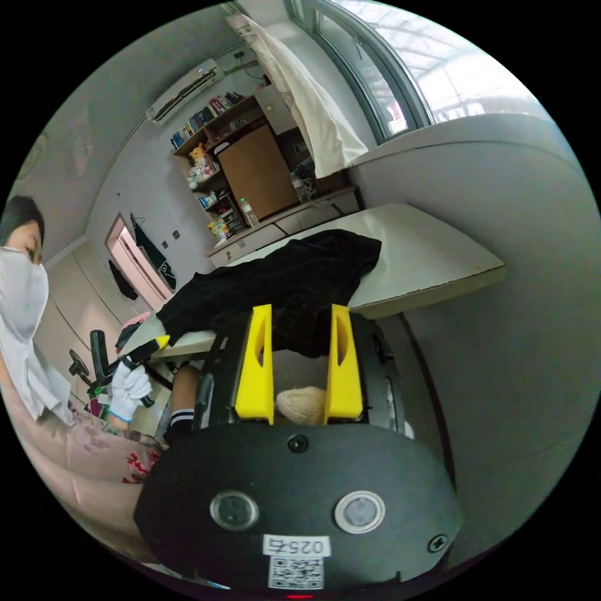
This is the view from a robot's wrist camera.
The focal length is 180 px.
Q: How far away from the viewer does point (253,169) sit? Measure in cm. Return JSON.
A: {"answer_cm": 126.5}
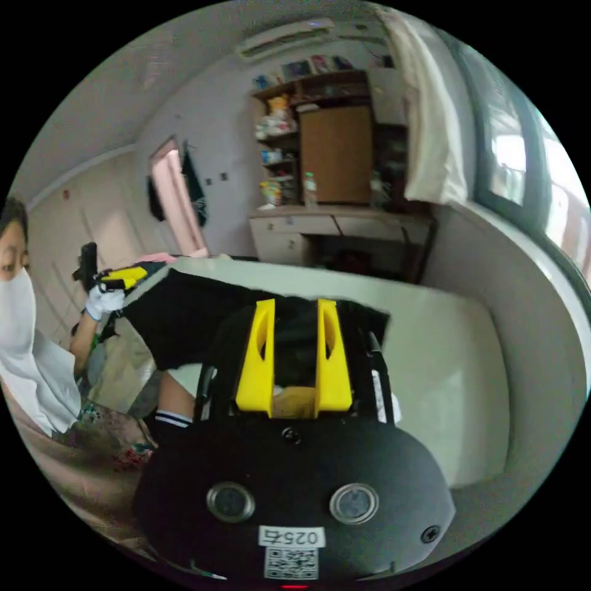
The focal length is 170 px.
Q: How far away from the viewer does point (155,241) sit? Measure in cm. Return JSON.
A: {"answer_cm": 304.1}
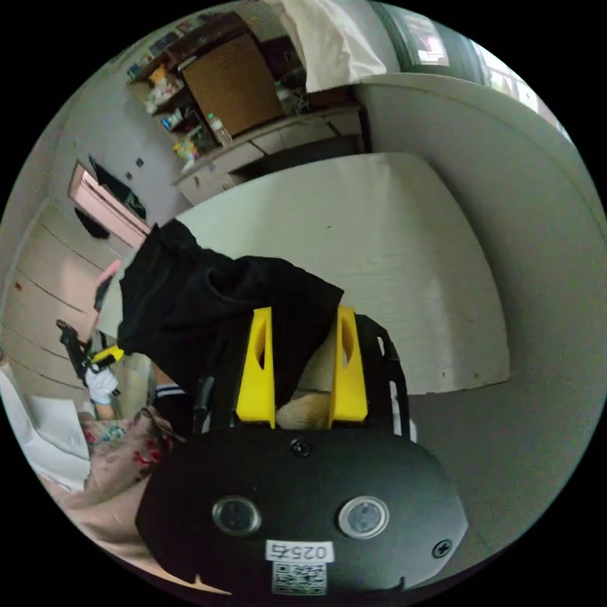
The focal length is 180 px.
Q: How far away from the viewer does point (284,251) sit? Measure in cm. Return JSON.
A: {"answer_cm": 26.7}
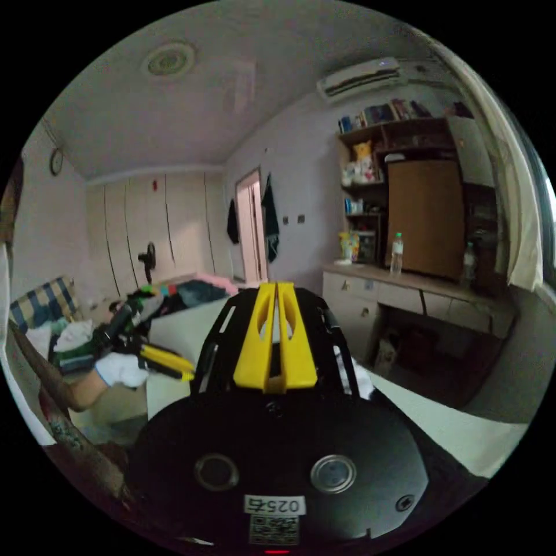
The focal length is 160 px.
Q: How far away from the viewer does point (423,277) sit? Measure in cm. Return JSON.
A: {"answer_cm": 86.1}
